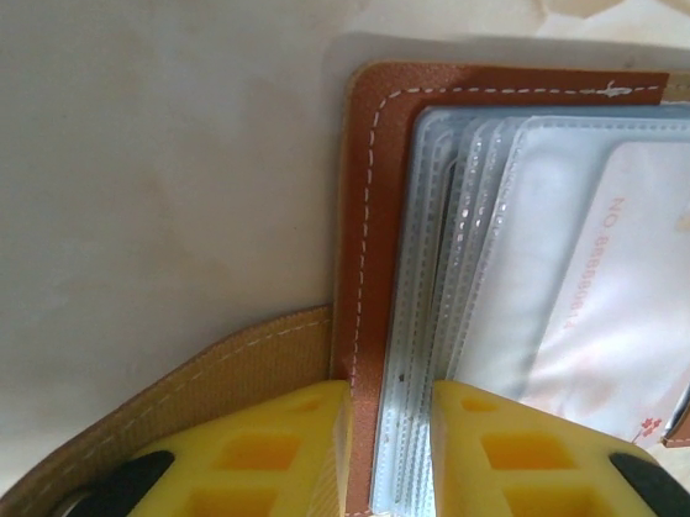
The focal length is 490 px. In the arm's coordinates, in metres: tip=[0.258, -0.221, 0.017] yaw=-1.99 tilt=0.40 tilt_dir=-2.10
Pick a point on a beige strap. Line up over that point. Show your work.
Beige strap: pixel (275, 357)
Going straight down, the gripper lands at: (391, 402)
Error right in the picture: about -0.020 m
Error up in the picture: about 0.015 m
Picture right, in the arm's axes = (cos(yaw), sin(yaw)) = (cos(-1.99), sin(-1.99)) = (-0.407, -0.913)
Picture up, in the arm's axes = (-sin(yaw), cos(yaw)) = (0.913, -0.407)
Move = error right * picture right + error up * picture up = -0.020 * (-0.407, -0.913) + 0.015 * (0.913, -0.407) = (0.022, 0.012) m
Goal = tip + move = (0.258, -0.221) + (0.022, 0.012) = (0.280, -0.209) m
Distance to move = sqrt(0.022^2 + 0.012^2) = 0.025 m
Lined up before the move (within 0.02 m)? 0.025 >= 0.02, so no
